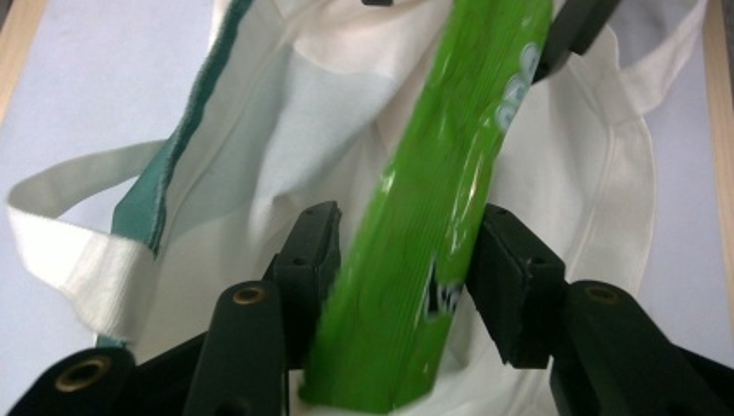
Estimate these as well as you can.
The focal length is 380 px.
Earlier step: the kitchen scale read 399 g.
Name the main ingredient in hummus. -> Chickpeas
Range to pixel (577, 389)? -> ~6.4 cm
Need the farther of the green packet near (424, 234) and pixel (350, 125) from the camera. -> Pixel (350, 125)
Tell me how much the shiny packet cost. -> Can't tell from the photo.
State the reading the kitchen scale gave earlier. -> 399 g
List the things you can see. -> I can see a green packet, a pale fabric bag with straps, black gripper fingers and a light surface.
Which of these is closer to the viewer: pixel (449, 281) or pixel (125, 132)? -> Pixel (449, 281)
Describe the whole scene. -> A black gripper holds a shiny green packet above an open, pale fabric bag with a teal part along one side. The bag has fabric straps and lies on a light surface with wood-coloured edges.
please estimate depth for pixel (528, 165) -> ~21.4 cm
